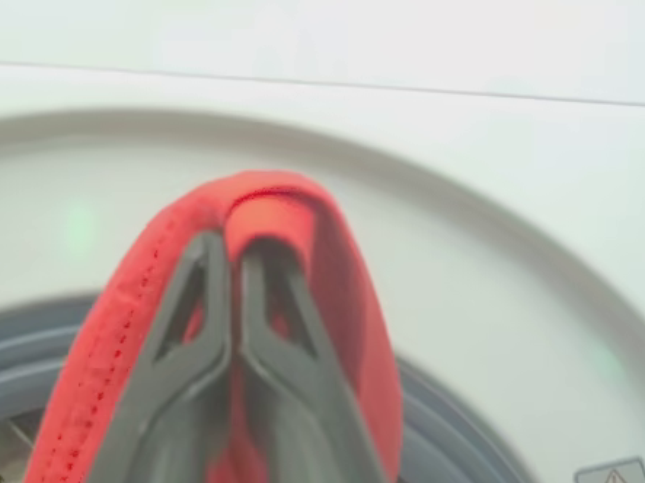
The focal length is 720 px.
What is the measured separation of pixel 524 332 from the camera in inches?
10.44

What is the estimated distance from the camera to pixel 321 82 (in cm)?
22.3

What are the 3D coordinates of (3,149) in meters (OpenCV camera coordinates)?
(-0.100, -0.029, 0.216)

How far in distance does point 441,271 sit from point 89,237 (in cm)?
12.0

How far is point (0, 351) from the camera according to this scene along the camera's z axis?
22.9 cm

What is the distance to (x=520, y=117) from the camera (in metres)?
0.24

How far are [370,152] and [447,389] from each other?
0.09 m

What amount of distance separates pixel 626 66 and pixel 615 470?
0.492ft

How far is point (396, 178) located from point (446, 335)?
0.202 feet

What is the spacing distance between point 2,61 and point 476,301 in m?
0.18

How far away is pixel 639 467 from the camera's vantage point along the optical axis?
0.29 metres

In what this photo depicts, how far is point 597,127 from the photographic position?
245mm

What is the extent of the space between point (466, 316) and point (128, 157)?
12.9 cm

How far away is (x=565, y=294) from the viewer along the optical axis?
26.2cm

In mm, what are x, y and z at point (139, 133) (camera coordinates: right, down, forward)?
(-58, -34, 221)

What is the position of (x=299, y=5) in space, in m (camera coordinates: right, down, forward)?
(-0.008, -0.074, 0.221)

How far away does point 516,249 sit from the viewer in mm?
253

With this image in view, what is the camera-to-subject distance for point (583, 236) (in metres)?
0.25
